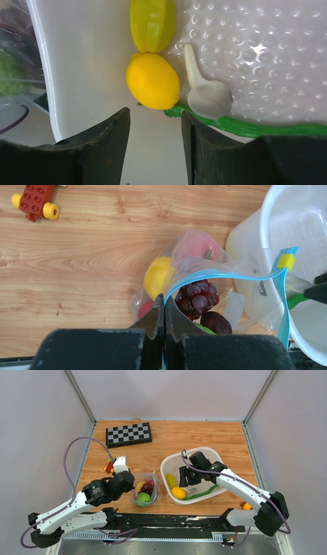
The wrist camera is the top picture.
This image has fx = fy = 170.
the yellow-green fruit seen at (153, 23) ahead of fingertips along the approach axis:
10 centimeters
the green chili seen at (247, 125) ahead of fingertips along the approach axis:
3 centimeters
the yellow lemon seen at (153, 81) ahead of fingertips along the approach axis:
6 centimeters
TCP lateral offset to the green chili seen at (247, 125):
12 centimeters right
